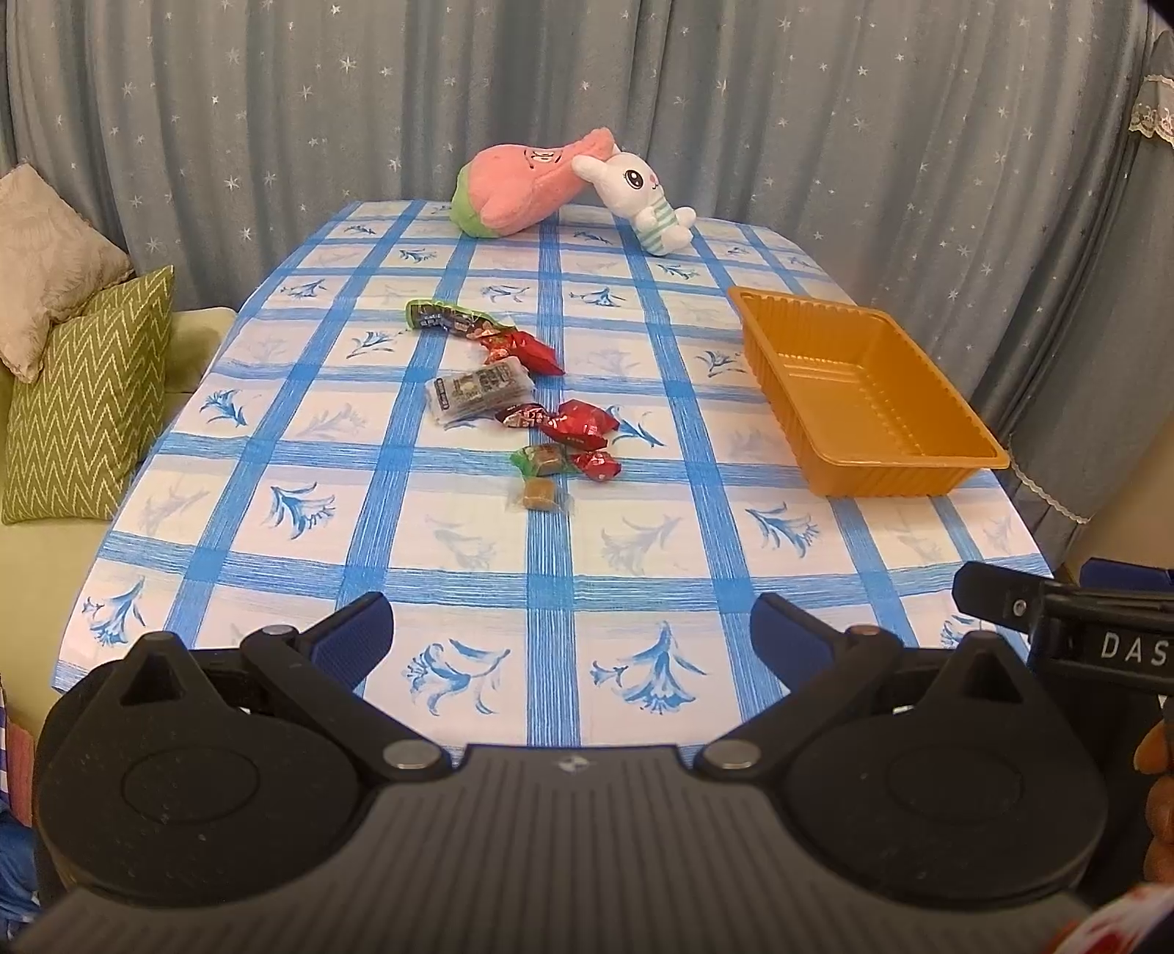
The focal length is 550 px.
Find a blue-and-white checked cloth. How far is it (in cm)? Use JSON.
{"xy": [303, 485], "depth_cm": 36.4}
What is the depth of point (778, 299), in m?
0.531
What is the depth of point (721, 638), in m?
0.309
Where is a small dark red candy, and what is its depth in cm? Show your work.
Position in the image: (523, 415)
Endpoints: (496, 417), (547, 413)
Span in the image = √((547 − 496)² + (417 − 413)²) = 51 px
Physical span ≈ 4.0 cm
Depth = focal length × physical span / span in the image = 550 × 4.0 / 51 = 43.1 cm
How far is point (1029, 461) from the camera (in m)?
1.063
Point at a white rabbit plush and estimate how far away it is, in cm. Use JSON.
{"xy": [625, 183], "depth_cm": 64.2}
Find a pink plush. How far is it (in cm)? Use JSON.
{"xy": [511, 187], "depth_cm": 64.6}
